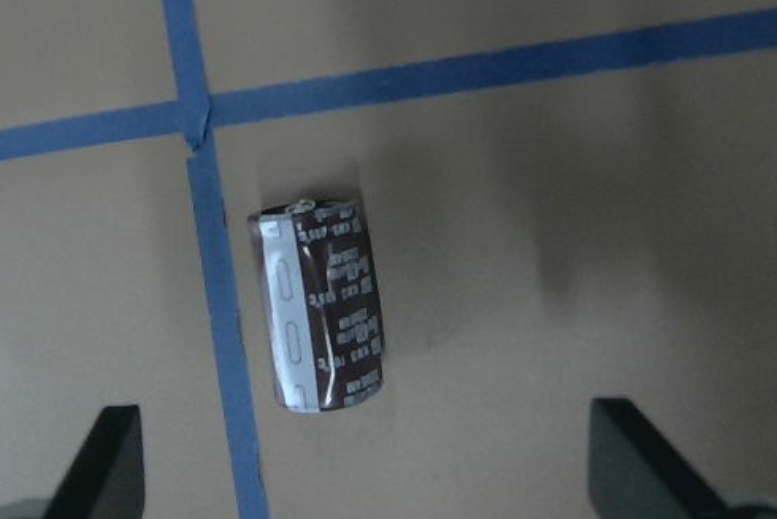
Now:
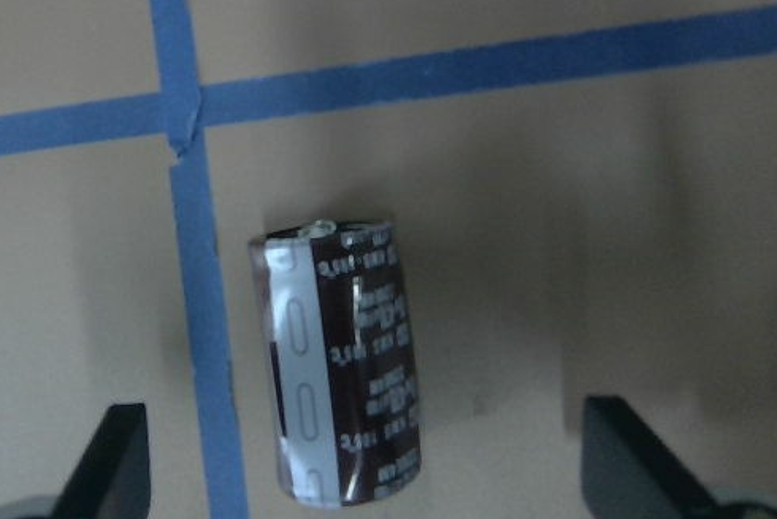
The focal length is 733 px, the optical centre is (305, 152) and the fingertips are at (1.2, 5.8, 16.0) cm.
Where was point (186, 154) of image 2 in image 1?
[199, 149]
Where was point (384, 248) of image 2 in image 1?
[349, 220]
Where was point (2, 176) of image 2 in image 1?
[53, 169]
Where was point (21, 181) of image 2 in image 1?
[69, 172]
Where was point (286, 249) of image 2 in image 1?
[274, 222]
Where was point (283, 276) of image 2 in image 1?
[272, 243]
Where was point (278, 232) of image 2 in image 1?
[270, 209]
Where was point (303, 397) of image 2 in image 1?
[290, 332]
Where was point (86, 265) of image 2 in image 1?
[123, 238]
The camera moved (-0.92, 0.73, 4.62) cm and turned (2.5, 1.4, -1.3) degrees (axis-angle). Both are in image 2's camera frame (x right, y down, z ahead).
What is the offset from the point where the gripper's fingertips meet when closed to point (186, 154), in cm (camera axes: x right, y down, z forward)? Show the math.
In image 1: (199, 149)
Lens distortion: small
Without the rotation = (199, 149) rotated by (-2.5, -1.4, 1.3) degrees = (180, 178)
Disparity in y = 178 − 154 = 24 px
Pixels from centre = 178 − 152 = 26 px
Depth = (focal length × move down − pixels from centre × move ahead) ÷ disparity = (733 × 0.73 − 26 × 4.62) ÷ 24 = (535.09 − 120.12) ÷ 24 = 414.97 ÷ 24 = 17.3 cm
Right of the camera = (x − centre x) × depth ÷ focal length = (186 − 305) × 17.3 ÷ 733 = -2.8 cm
Down from the camera = (y − centre y) × depth ÷ focal length = (154 − 152) × 17.3 ÷ 733 = 0.0 cm
Offset = (right, down, depth) − fingertips = (-2.8, 0.0, 17.3) − (1.2, 5.8, 16.0) = (-4.0, -5.8, 1.3) cm
Between the fingers? no
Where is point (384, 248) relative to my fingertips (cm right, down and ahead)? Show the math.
In image 1: (349, 220)
Lens distortion: small
Without the rotation = (349, 220) rotated by (-2.5, -1.4, 1.3) degrees = (329, 253)
Disparity in x = 329 − 384 = -55 px
Pixels from centre = 329 − 305 = 24 px
Depth = (focal length × move right − pixels from centre × move ahead) ÷ disparity = (733 × (-0.92) − 24 × 4.62) ÷ (-55) = (-674.36 − 110.88) ÷ (-55) = -785.24 ÷ (-55) = 14.3 cm
Right of the camera = (x − centre x) × depth ÷ focal length = (384 − 305) × 14.3 ÷ 733 = 1.5 cm
Down from the camera = (y − centre y) × depth ÷ focal length = (248 − 152) × 14.3 ÷ 733 = 1.9 cm
Offset = (right, down, depth) − fingertips = (1.5, 1.9, 14.3) − (1.2, 5.8, 16.0) = (0.3, -3.9, -1.7) cm
Between the fingers? no
